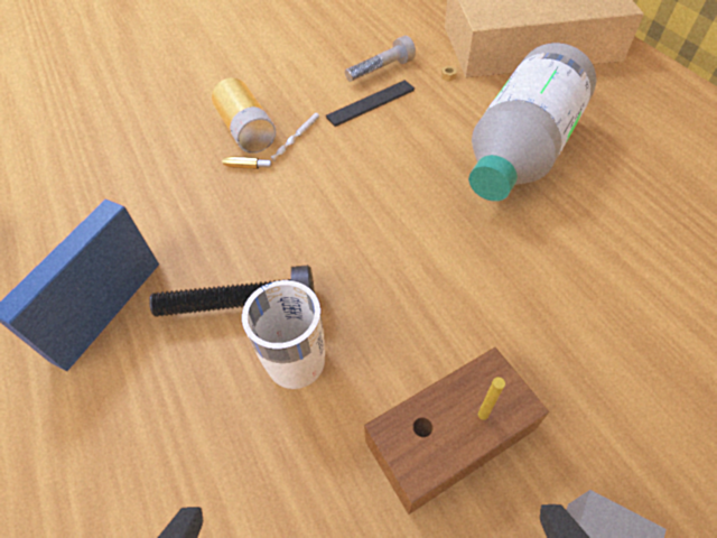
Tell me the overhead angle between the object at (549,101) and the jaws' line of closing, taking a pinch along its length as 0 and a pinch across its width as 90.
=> 58 deg
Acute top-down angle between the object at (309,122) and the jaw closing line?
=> 58 deg
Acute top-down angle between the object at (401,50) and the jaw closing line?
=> 36 deg
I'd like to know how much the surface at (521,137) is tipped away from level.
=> 37 deg
